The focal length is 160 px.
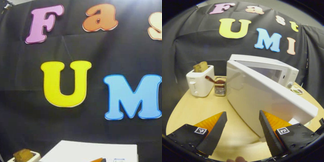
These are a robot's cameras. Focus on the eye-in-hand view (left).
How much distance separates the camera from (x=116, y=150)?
0.653m

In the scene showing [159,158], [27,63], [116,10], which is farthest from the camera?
[27,63]

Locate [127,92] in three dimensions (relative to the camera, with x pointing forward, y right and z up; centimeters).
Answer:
(89.5, 27.0, -7.4)

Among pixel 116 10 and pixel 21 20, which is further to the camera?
pixel 21 20

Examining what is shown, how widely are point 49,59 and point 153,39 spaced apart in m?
0.661

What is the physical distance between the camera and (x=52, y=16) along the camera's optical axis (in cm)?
104.1

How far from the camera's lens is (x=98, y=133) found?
921 millimetres

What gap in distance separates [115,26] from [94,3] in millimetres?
260

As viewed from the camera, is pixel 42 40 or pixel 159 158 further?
pixel 42 40

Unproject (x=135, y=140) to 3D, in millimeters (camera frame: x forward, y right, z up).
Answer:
(860, 307, -408)

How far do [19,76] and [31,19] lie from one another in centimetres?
46.2

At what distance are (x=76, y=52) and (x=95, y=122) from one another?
0.495 m

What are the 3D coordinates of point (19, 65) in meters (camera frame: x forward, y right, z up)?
(1.060, -0.440, 0.126)

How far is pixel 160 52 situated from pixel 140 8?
37.0 centimetres

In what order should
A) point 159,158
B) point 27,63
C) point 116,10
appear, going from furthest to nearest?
point 27,63 > point 116,10 > point 159,158

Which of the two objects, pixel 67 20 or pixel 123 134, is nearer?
pixel 123 134

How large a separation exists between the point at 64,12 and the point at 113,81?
0.643 meters

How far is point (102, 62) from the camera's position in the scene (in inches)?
36.98

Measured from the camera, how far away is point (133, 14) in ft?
3.001

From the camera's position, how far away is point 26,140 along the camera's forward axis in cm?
102.6

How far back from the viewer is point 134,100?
88.3cm

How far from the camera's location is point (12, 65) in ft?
3.509

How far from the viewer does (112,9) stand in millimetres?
947
